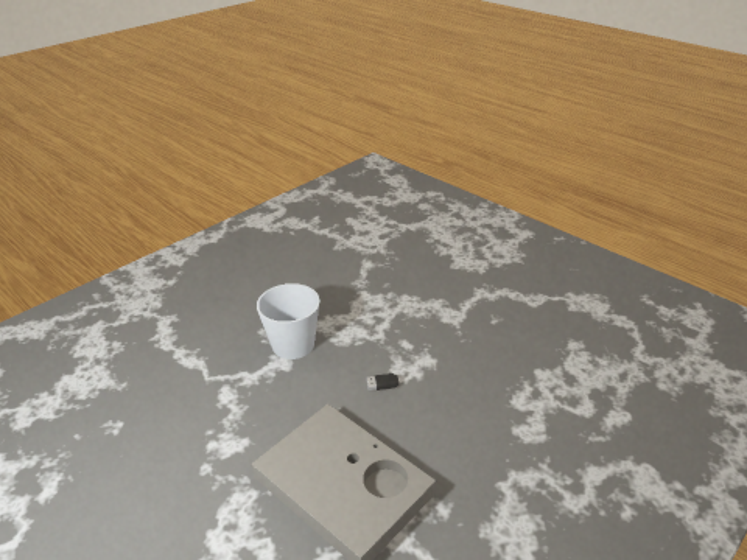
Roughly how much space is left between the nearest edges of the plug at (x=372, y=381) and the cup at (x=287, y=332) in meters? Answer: 0.100 metres
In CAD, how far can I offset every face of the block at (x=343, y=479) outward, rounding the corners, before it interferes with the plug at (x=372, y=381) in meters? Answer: 0.066 metres
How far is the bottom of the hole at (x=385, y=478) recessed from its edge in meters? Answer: 0.018 metres
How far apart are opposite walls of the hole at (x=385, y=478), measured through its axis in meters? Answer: 0.051 metres
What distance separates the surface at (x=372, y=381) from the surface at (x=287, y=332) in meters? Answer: 0.135 metres
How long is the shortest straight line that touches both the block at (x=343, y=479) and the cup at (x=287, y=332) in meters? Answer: 0.115 metres
